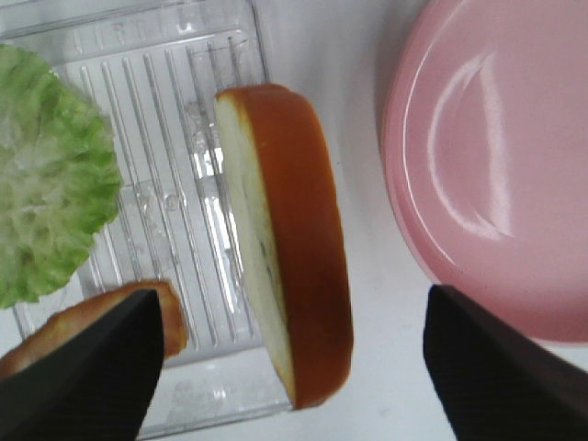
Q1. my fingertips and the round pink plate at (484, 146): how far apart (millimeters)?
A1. 170

